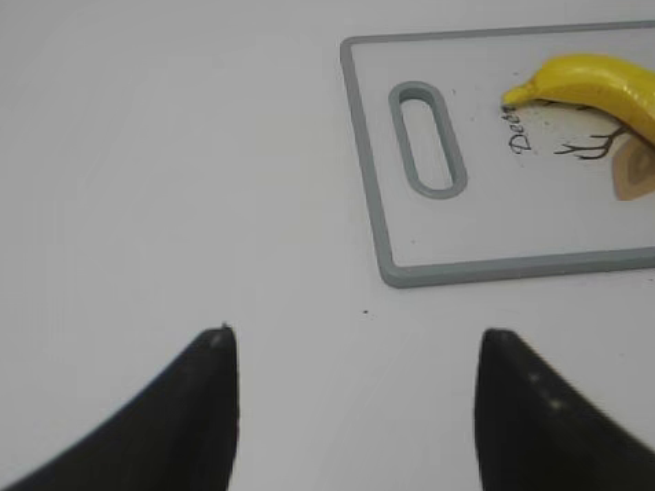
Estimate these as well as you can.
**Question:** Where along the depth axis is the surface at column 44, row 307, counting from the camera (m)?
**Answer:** 0.387

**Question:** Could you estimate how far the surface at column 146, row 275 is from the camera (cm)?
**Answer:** 39.9

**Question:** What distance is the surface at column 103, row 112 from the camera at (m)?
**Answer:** 0.476

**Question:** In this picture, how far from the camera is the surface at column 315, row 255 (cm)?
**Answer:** 40.7

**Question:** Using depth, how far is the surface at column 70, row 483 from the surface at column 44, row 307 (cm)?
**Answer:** 33.9

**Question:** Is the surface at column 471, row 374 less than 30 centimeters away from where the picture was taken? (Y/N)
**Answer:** N

